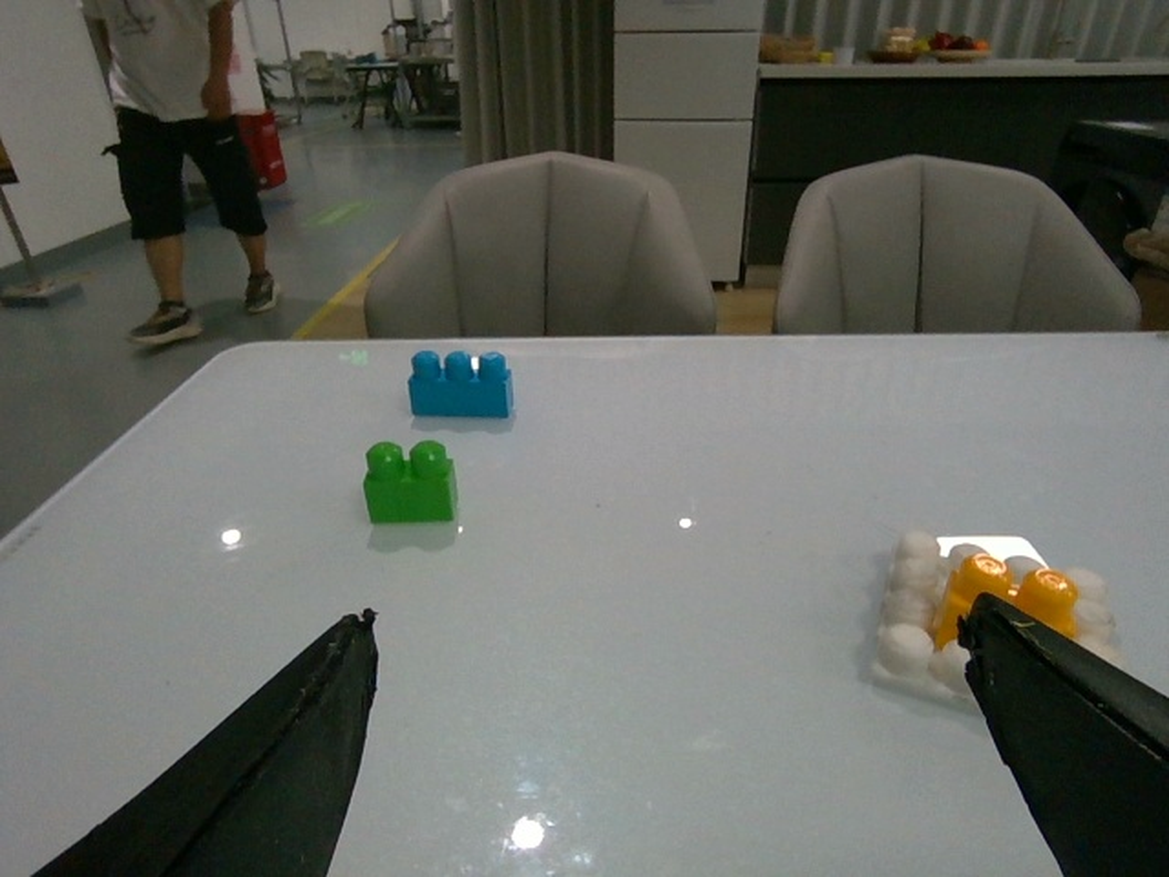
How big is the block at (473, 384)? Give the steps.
True size ≈ 9.6 cm
Opposite edges: (410, 384), (510, 384)
Size in the image = 510 - 410 = 100 px
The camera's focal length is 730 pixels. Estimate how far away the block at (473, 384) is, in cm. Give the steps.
Distance = focal length × true size / size in the image = 730 × 9.6 / 100 = 70.1 cm
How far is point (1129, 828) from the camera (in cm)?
7.4
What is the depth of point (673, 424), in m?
0.704
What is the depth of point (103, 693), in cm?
42.9
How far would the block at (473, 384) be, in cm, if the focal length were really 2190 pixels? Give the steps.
Distance = focal length × true size / size in the image = 2190 × 9.6 / 100 = 210.2 cm
